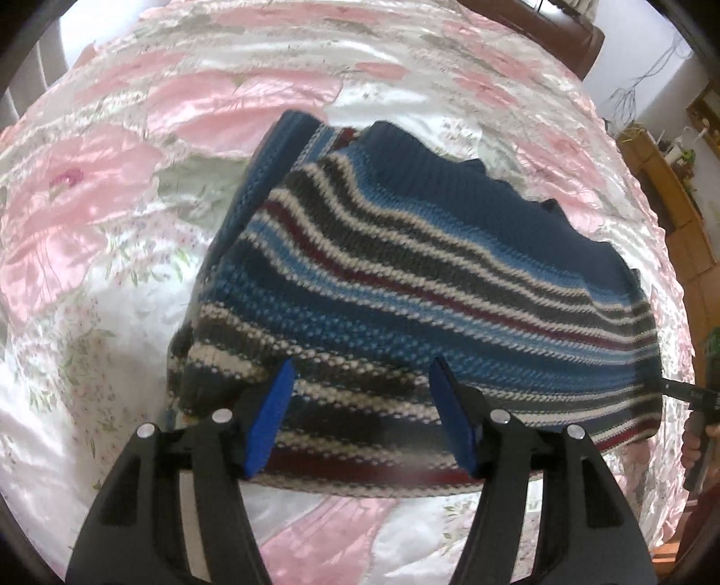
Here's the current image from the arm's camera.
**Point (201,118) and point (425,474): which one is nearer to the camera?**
point (425,474)

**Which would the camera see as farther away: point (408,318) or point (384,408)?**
point (408,318)

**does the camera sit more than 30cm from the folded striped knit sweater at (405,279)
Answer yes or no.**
no

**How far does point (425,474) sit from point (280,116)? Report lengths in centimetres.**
approx. 26.4cm

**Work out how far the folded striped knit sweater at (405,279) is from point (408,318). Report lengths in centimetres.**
approx. 2.5cm

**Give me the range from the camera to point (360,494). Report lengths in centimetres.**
approx. 11.0cm

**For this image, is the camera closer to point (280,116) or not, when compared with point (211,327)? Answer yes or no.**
no

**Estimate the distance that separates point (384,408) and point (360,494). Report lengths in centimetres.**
approx. 4.7cm

